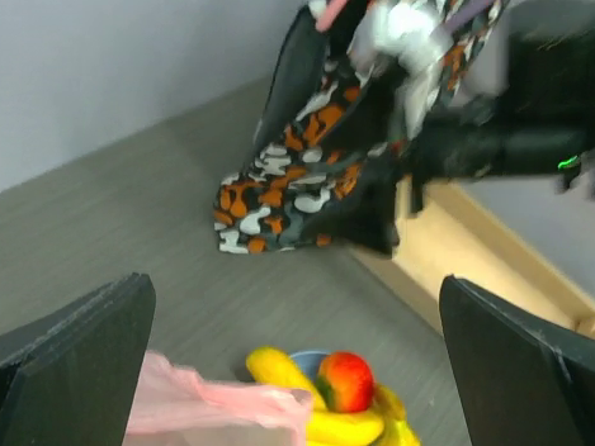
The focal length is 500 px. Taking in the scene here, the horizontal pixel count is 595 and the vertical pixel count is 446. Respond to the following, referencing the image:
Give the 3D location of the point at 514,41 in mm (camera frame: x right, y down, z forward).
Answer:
(130, -109, 293)

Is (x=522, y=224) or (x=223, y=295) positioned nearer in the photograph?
(x=223, y=295)

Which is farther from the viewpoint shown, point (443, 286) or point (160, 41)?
point (160, 41)

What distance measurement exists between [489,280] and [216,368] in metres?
0.493

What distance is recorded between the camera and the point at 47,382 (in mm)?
88

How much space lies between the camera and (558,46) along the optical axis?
11.02 inches

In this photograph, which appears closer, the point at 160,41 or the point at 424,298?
the point at 160,41

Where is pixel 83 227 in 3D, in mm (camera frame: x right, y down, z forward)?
(-291, 6, 680)

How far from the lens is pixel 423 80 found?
317 mm

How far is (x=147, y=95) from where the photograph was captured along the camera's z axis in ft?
2.467

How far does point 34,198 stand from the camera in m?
0.682

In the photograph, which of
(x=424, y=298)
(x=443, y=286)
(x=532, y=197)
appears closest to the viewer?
(x=443, y=286)

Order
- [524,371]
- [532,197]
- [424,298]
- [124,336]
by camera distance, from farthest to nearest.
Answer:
[532,197] → [424,298] → [124,336] → [524,371]

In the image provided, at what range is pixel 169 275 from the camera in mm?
681

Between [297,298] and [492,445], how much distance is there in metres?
0.618

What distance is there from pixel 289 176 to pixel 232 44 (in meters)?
0.298

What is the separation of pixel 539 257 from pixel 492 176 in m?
0.582

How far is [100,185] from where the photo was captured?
725 millimetres

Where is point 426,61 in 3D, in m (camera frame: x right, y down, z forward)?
(0.080, -0.100, 0.304)

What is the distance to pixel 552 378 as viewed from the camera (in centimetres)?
8.2

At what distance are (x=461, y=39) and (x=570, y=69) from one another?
1.303ft

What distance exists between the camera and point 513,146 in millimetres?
334

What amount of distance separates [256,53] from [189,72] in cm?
15.7
